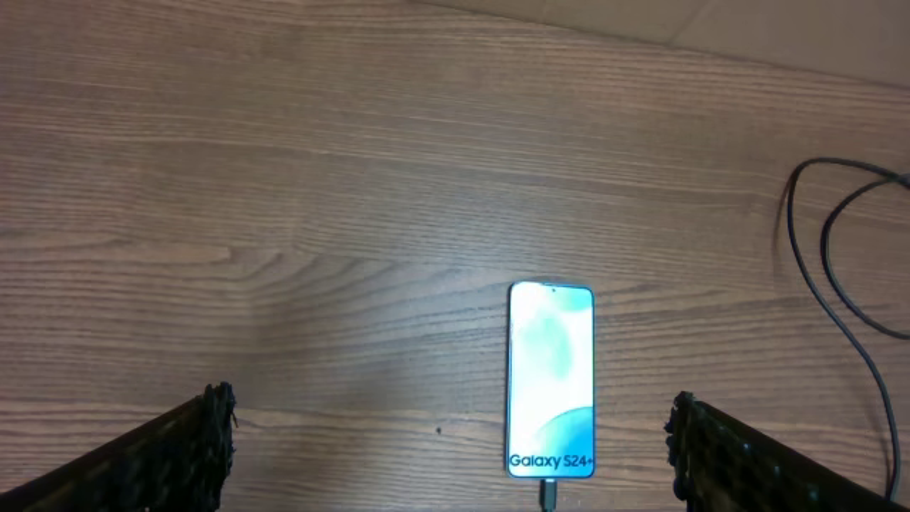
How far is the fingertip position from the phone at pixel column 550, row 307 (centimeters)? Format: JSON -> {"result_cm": 31.0}
